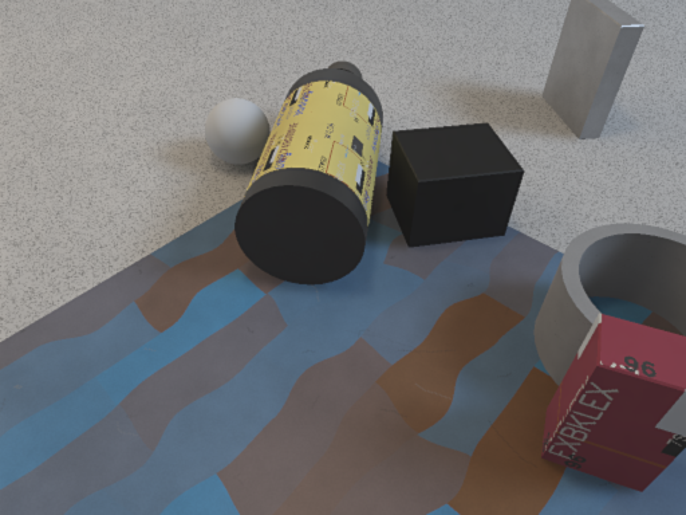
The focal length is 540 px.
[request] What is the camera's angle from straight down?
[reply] 46 degrees
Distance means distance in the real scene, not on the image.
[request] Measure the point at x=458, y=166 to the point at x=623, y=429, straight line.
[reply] 16.1 cm
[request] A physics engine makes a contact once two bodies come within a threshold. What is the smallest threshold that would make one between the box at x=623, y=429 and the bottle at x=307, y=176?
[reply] 11.2 cm
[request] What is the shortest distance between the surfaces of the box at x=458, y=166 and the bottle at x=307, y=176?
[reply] 0.7 cm
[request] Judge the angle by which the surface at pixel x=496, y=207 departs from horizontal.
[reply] 90 degrees
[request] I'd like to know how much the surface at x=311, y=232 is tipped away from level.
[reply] 90 degrees
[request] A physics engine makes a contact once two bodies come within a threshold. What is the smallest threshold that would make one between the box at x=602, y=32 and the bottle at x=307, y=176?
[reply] 16.4 cm
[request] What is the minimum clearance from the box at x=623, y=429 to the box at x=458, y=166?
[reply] 11.8 cm
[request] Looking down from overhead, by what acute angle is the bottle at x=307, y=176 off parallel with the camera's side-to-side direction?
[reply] 83 degrees
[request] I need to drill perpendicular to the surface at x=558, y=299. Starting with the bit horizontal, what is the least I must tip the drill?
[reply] 0 degrees
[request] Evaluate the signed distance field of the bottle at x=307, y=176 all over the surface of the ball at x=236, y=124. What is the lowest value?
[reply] 1.0 cm
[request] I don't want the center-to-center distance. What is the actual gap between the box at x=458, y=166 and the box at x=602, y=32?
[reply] 11.5 cm
